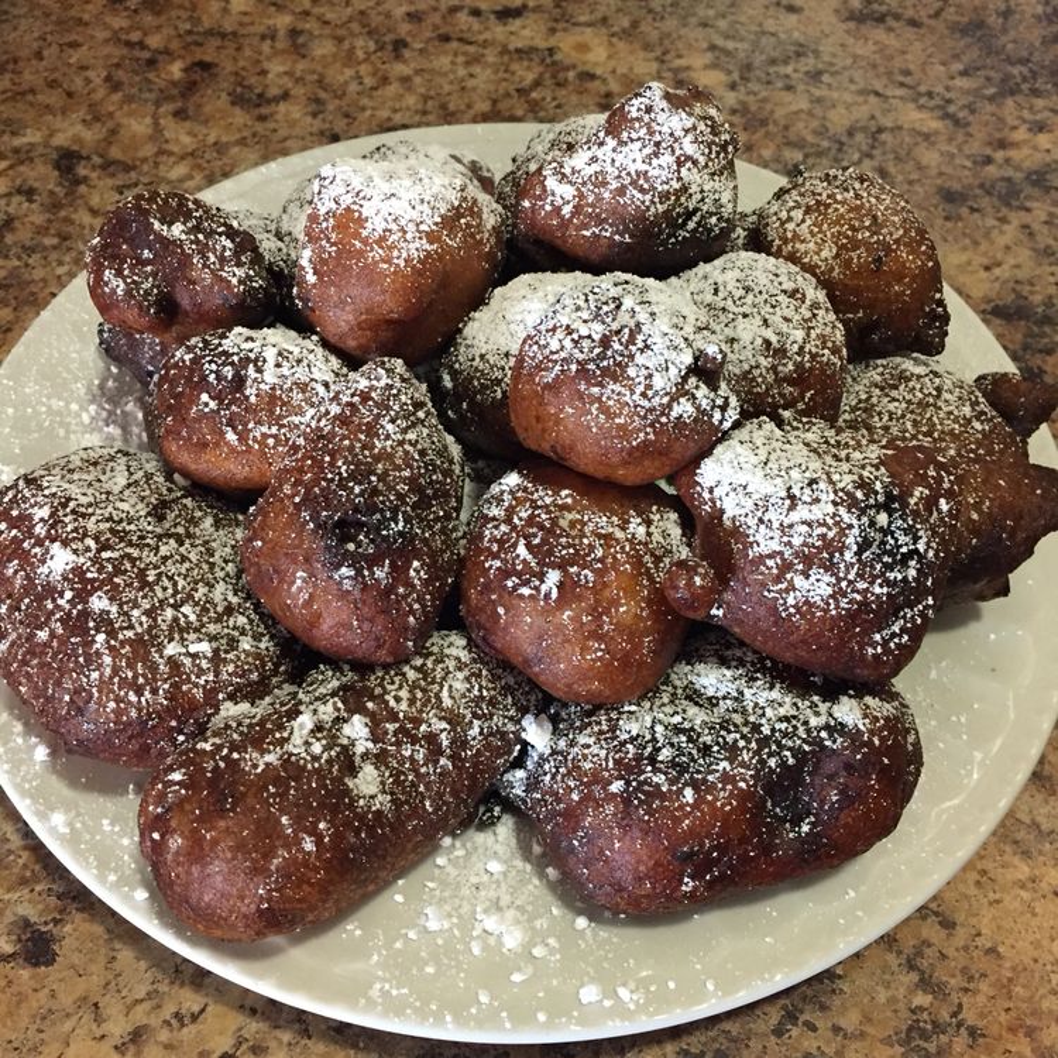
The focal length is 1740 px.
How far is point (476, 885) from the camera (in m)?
0.415
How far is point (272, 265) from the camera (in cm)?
46.9
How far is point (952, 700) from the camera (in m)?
0.454
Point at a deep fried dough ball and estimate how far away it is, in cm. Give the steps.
Pixel: (718, 780)
Edge pixels: (532, 817), (919, 741)
Span in the image = √((919 − 532)² + (817 − 741)²) = 394 px
Actual span ≈ 9.2 cm
Depth = focal length × actual span ÷ span in the image = 1740 × 9.2 ÷ 394 = 40.6 cm
